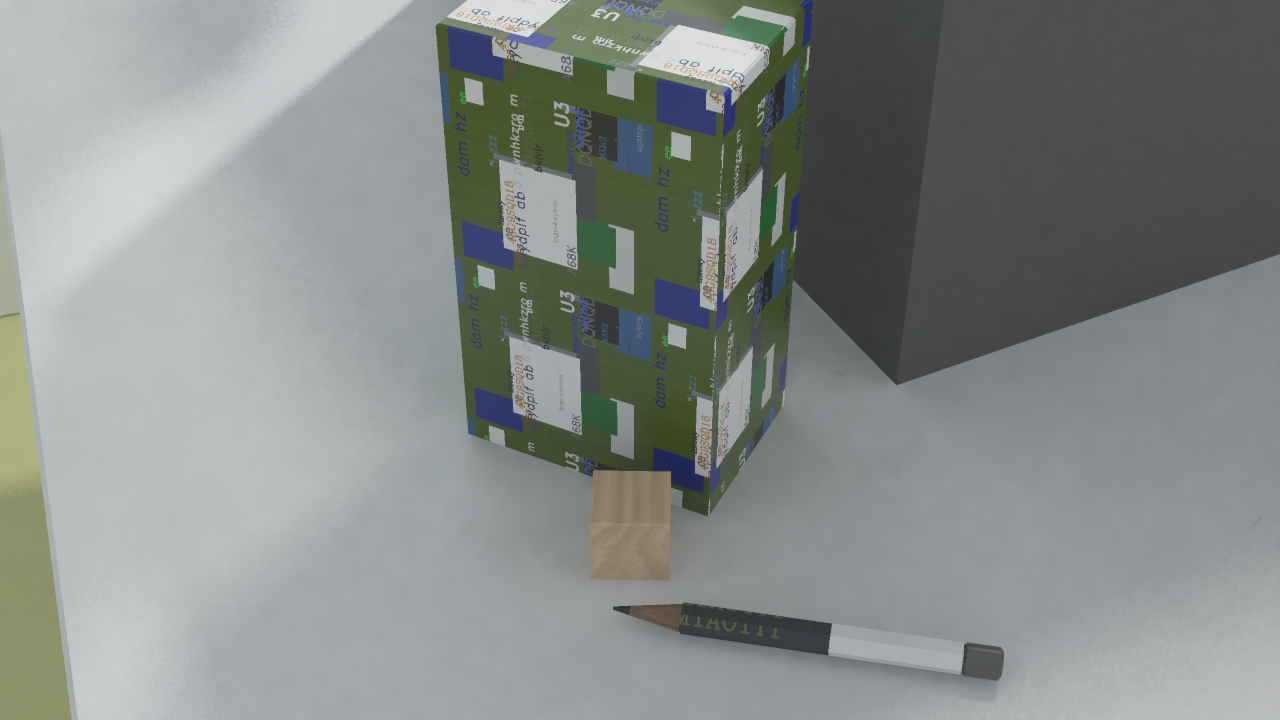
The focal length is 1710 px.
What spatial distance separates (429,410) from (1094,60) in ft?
0.844

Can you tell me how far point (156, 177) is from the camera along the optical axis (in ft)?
2.373

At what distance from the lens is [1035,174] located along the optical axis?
586 millimetres

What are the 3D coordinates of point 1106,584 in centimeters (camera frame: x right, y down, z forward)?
(14.8, 7.1, 54.0)

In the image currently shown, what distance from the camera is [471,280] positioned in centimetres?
55.0

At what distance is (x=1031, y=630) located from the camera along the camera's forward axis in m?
0.525

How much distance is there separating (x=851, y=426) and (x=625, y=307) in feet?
0.377

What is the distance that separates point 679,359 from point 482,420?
0.091m

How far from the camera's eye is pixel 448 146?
521 millimetres

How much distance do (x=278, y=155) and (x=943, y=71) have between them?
0.321 m

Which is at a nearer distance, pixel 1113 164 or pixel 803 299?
pixel 1113 164

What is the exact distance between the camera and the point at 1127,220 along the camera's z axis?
24.57 inches

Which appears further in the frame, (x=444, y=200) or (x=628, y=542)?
(x=444, y=200)

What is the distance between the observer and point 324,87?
2.569 feet

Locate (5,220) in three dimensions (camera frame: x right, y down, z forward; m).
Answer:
(-0.732, -0.161, 1.969)

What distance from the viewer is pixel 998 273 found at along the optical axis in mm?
607

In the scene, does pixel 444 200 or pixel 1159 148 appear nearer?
pixel 1159 148
